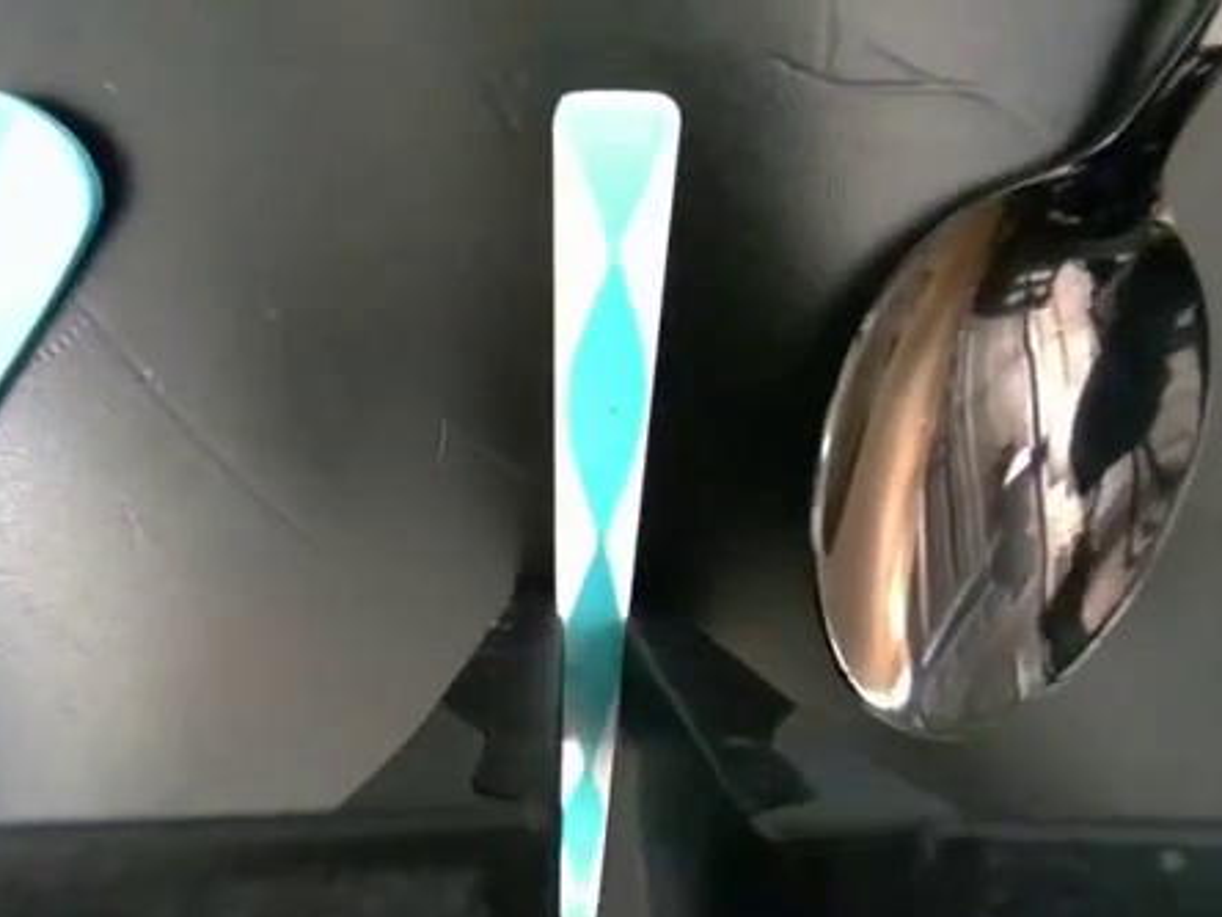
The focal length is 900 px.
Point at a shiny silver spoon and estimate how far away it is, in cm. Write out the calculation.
Location: (1022, 389)
Opposite edges: (870, 313), (1207, 397)
Apparent size = √((1207 − 870)² + (397 − 313)²) = 347 px
Real size ≈ 3.3 cm
Depth = focal length × real size / apparent size = 900 × 3.3 / 347 = 8.6 cm
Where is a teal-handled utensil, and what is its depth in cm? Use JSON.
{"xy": [617, 128], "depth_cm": 8.1}
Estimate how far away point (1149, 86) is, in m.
0.077
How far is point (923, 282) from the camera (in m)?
0.084
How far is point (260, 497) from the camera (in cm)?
10.3
